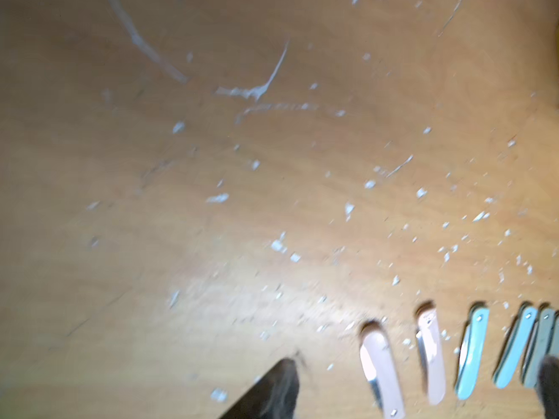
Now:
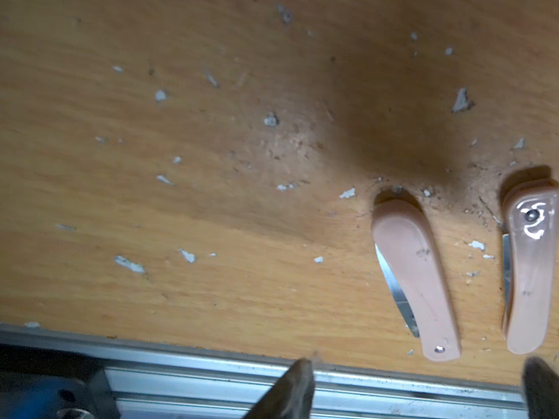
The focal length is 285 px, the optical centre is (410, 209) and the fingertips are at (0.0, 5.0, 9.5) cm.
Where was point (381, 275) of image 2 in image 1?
[361, 370]
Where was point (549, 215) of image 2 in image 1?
[434, 319]
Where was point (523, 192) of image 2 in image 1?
[423, 311]
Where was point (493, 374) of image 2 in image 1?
out of view
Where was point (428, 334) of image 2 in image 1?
[387, 402]
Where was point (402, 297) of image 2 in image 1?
[376, 379]
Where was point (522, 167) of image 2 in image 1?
[420, 301]
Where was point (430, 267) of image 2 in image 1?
[388, 357]
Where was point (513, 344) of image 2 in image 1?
[431, 397]
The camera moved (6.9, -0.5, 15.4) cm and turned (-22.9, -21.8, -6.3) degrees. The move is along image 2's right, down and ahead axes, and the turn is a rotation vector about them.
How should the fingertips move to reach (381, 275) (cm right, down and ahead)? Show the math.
Match in image 1: (361, 370)
Lens distortion: small
Without the rotation = (361, 370) rotated by (22.9, 21.8, 6.3) degrees = (462, 241)
Parallax in x = 462 - 381 = 81 px
Pixels from centre = 462 - 410 = 52 px
Depth = (focal length * move right - pixels from centre * move ahead) / parallax = (285 * 6.9 - 52 * 15.4) / 81 = (1966.5 - 800.8) / 81 = 1165.7 / 81 = 14.4 cm
Right of the camera ~ -1.5 cm
Down from the camera ~ 3.1 cm
Offset = (right, down, depth) - fingertips = (-1.5, 3.1, 14.4) - (0.0, 5.0, 9.5) = (-1.5, -1.9, 4.9) cm
Between the fingers? no
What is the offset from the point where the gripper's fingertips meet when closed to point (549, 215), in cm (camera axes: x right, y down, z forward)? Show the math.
Match in image 1: (434, 319)
Lens distortion: small
Without the rotation = (434, 319) rotated by (22.9, 21.8, 6.3) degrees = (541, 212)
Parallax in x = 541 - 549 = -8 px, too small to triangulate
Depth ~ 11.6 cm
Right of the camera = (x - centre x) * depth / focal length = (549 - 410) * 11.6 / 285 = 5.7 cm
Down from the camera = (y - centre y) * depth / focal length = (215 - 209) * 11.6 / 285 = 0.2 cm
Offset = (right, down, depth) - fingertips = (5.7, 0.2, 11.6) - (0.0, 5.0, 9.5) = (5.7, -4.8, 2.1) cm
Between the fingers? no
